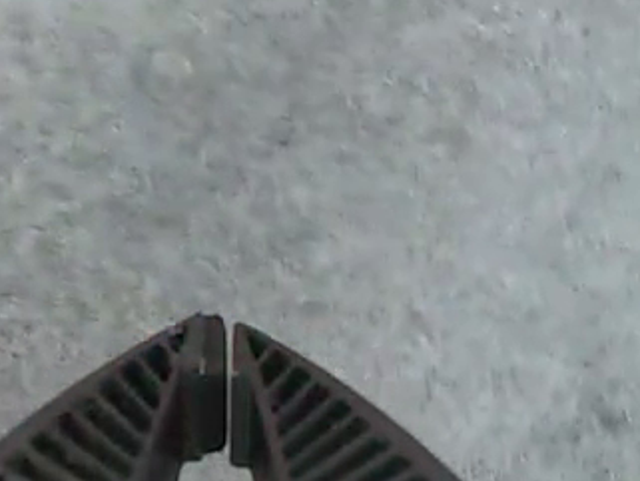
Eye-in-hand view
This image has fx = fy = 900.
Prompt: From the camera, how far is the spot at (515, 86)?
A: 23.3 centimetres B: 37.4 centimetres C: 59.8 centimetres
Response: B

Prompt: How far away from the viewer does the spot at (82, 372) sit?
A: 30.1 centimetres B: 60.9 centimetres
Response: A

Prompt: Which one is less deep in the scene, the spot at (523, 432) or the spot at (82, 112)?
A: the spot at (523, 432) B: the spot at (82, 112)
Response: B

Prompt: Could you estimate how far the spot at (314, 262) is from the camera?
A: 5.0 centimetres B: 33.4 centimetres C: 17.7 centimetres D: 9.4 centimetres
Response: B

Prompt: How far does the spot at (30, 250) lie from the point of view of this shot?
A: 29.9 centimetres B: 55.3 centimetres
Response: A

Prompt: What's the distance from my viewpoint to the spot at (32, 100)?
A: 30.5 centimetres B: 54.0 centimetres
Response: A

